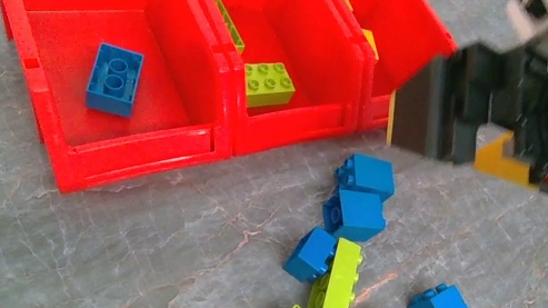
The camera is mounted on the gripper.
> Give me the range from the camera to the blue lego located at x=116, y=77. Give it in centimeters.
about 32.3 cm
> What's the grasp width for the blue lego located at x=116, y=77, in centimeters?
about 3.4 cm
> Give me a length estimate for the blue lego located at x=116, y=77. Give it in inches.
about 2.0 in
